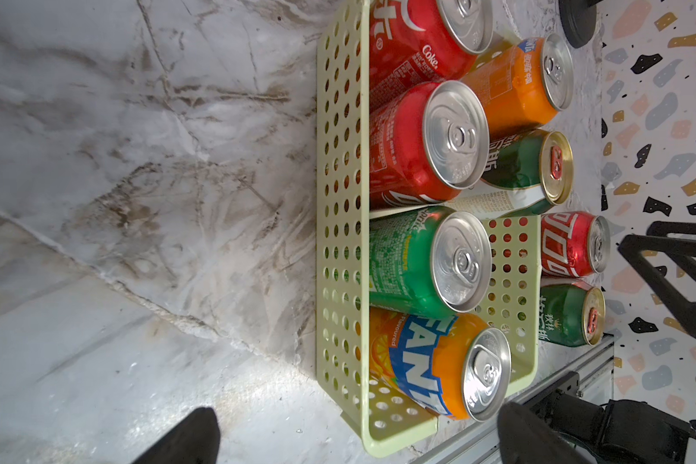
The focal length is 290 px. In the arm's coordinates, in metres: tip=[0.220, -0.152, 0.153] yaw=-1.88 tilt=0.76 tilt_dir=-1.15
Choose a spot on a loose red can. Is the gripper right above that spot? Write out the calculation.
Loose red can: at (574, 244)
Where the gripper would land: (244, 331)
Error right in the picture ≈ 0.281 m
Error up in the picture ≈ 0.061 m
Picture right, in the arm's axes = (cos(yaw), sin(yaw)) = (cos(-1.88), sin(-1.88)) = (-0.304, -0.953)
Picture up, in the arm's axes = (-sin(yaw), cos(yaw)) = (0.953, -0.304)
Move = error right × picture right + error up × picture up = 0.281 × (-0.304, -0.953) + 0.061 × (0.953, -0.304) = (-0.027, -0.286) m
New position = tip + move = (0.220, -0.152) + (-0.027, -0.286) = (0.193, -0.438) m
Length of the move = √((-0.027)² + (-0.286)²) = 0.287 m
Lined up (within 0.02 m)? 0.287 ≥ 0.02, so no
